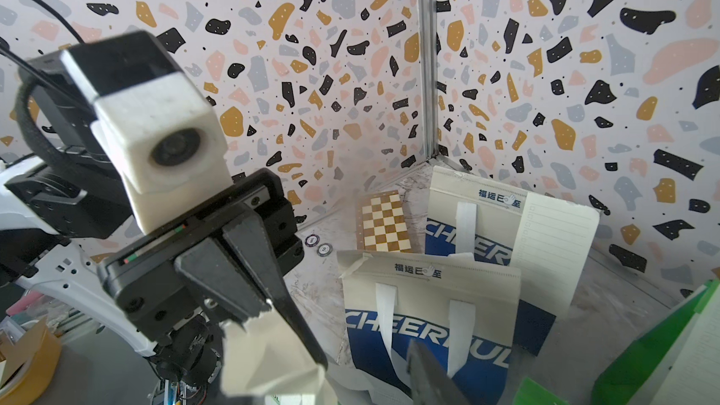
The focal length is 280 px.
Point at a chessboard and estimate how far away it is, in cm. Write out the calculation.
Position in the image: (383, 234)
Edges: (356, 228), (405, 221)
Size in the image = sqrt((405 - 356)^2 + (228 - 221)^2) = 49 px
Actual size: about 11.8 cm
Distance = focal length * actual size / size in the image = 280 * 11.8 / 49 = 67.4 cm
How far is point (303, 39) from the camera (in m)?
0.651
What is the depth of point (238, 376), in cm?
7.9
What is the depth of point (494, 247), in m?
0.403
